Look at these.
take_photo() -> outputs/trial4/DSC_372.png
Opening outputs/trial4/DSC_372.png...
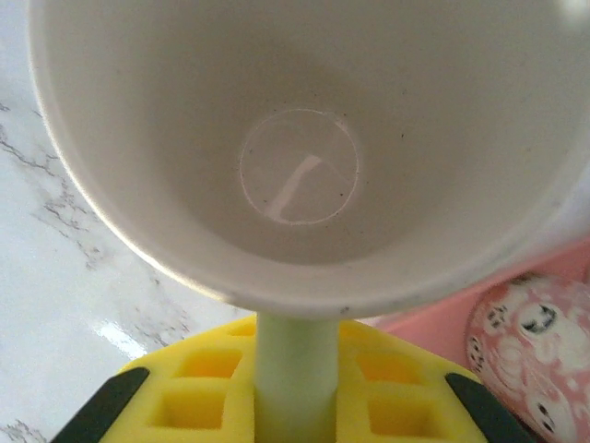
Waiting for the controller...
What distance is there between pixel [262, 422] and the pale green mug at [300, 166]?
9.9 cm

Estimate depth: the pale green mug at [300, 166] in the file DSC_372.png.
14.3 cm

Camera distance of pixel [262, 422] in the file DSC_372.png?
6.2 cm

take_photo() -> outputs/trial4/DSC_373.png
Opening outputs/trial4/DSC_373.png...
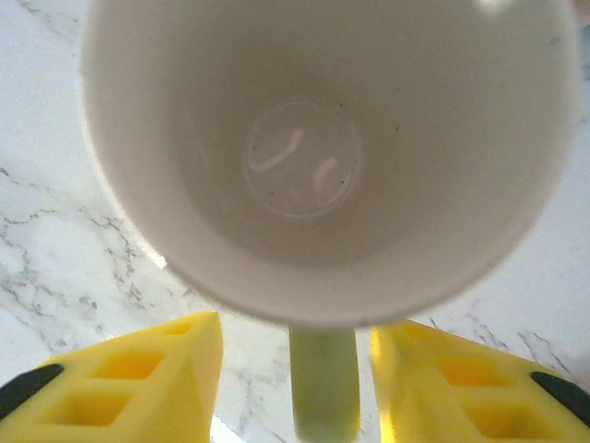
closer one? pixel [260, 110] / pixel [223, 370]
pixel [260, 110]

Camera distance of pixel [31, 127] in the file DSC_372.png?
20.2 cm

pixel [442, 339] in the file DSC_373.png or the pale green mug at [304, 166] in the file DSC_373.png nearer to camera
pixel [442, 339] in the file DSC_373.png

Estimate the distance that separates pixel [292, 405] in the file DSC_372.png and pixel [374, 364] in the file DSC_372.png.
1.9 cm

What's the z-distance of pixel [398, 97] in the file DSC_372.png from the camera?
10.6 cm

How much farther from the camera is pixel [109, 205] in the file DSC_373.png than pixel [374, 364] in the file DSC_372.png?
8.8 cm

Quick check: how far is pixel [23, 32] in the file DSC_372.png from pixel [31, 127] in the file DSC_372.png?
5.2 cm

